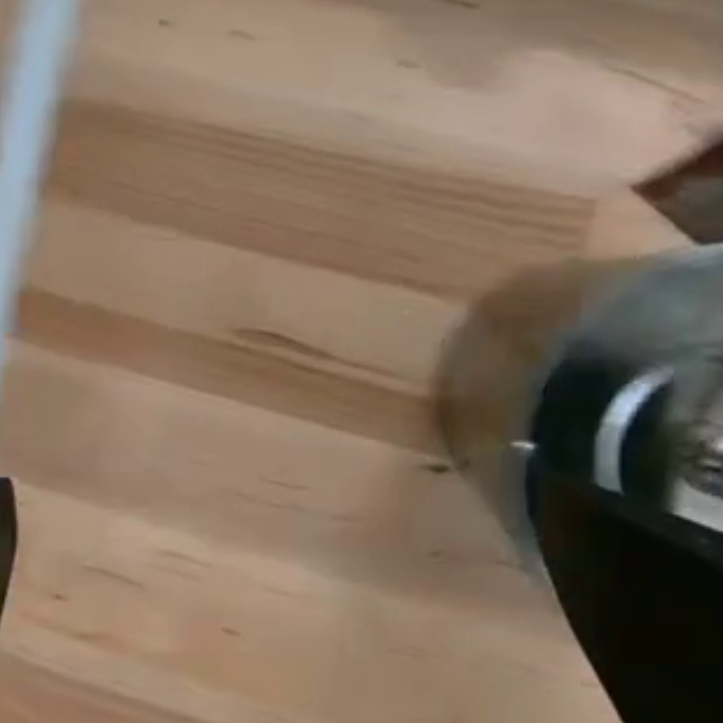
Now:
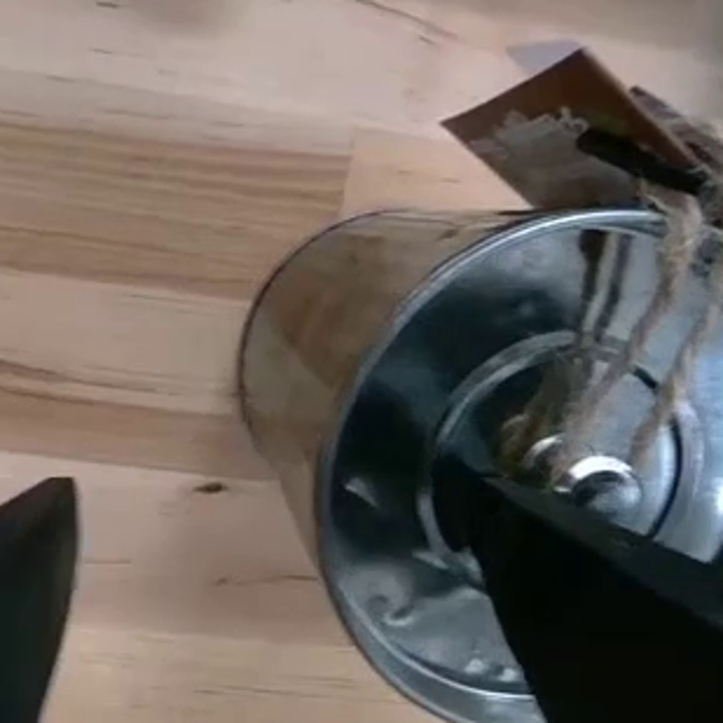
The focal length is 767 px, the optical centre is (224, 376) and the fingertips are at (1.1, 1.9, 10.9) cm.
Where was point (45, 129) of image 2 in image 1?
[342, 156]
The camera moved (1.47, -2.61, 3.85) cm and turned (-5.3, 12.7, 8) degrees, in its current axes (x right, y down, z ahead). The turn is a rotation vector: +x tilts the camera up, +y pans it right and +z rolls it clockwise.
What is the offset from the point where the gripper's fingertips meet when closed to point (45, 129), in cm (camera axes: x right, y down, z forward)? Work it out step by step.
Match in image 1: (342, 156)
Lens distortion: small
Without the rotation = (342, 156) rotated by (5.3, -12.7, -8) degrees = (135, 75)
Shift in x = 135 - 45 = 90 px
Pixels from centre = 135 - 224 = -89 px
Depth = (focal length × move right - pixels from centre × move ahead) / shift = (767 × 1.47 - (-89) × 3.85) / 90 = (1127.49 - (-342.65)) / 90 = 1470.14 / 90 = 16.3 cm
Right of the camera = (x - centre x) × depth / focal length = (45 - 224) × 16.3 / 767 = -3.8 cm
Down from the camera = (y - centre y) × depth / focal length = (129 - 376) × 16.3 / 767 = -5.2 cm
From the fingertips = (right, down, depth) - fingertips = (-3.8, -5.2, 16.3) - (1.1, 1.9, 10.9) = (-4.9, -7.1, 5.4) cm
Between the fingers? no
